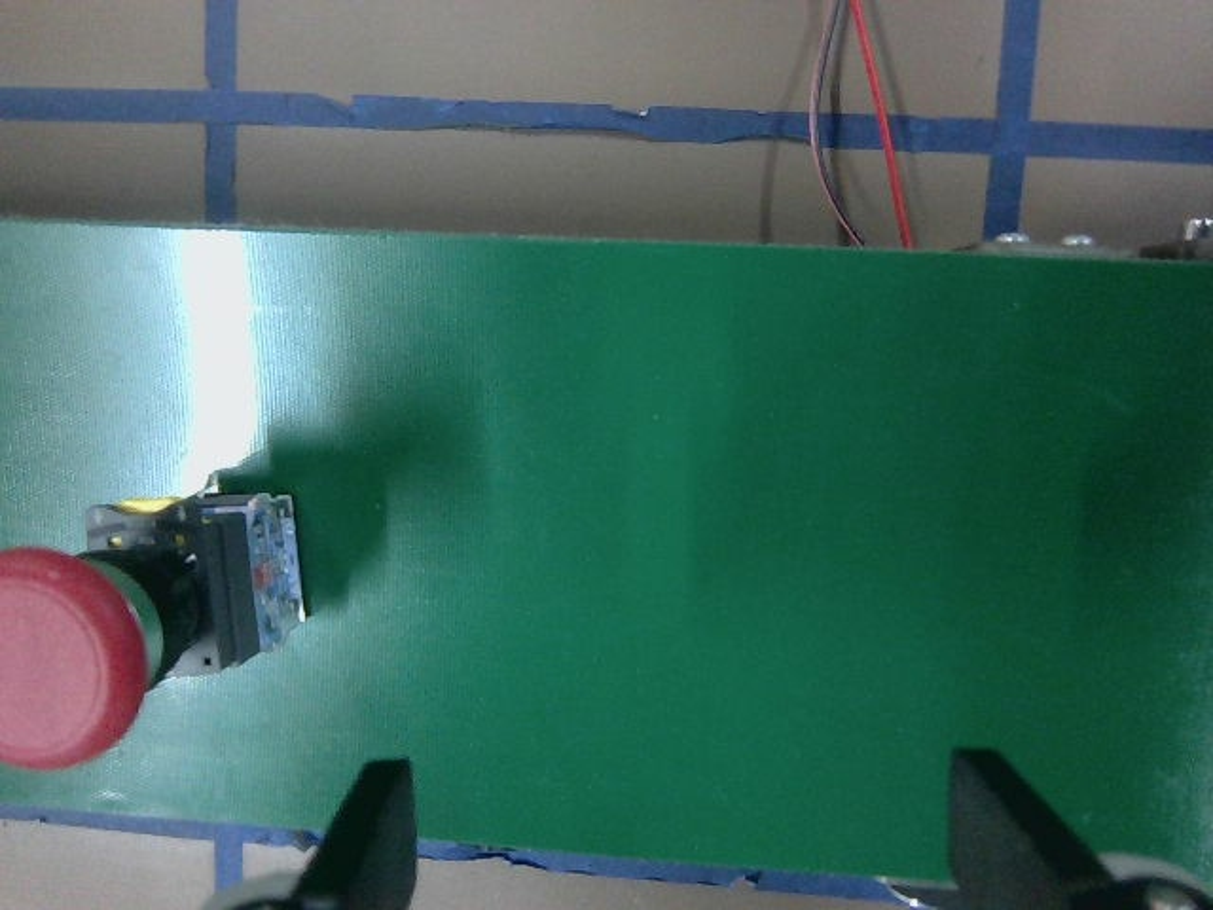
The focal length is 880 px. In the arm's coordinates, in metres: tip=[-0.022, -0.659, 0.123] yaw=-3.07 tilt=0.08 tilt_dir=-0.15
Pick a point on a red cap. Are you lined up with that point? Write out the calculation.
Red cap: pixel (72, 653)
Going straight down, the gripper lands at: (678, 687)
Error right in the picture ≈ -0.103 m
Error up in the picture ≈ 0.027 m
Picture right, in the arm's axes = (cos(yaw), sin(yaw)) = (cos(-3.07), sin(-3.07)) = (-0.997, -0.072)
Picture up, in the arm's axes = (-sin(yaw), cos(yaw)) = (0.072, -0.997)
Move = error right × picture right + error up × picture up = -0.103 × (-0.997, -0.072) + 0.027 × (0.072, -0.997) = (0.105, -0.020) m
Target = tip + move = (-0.022, -0.659) + (0.105, -0.020) = (0.083, -0.679) m
Distance to move = √(0.105² + (-0.020)²) = 0.107 m
Lined up (within 0.02 m)? 0.107 ≥ 0.02, so no
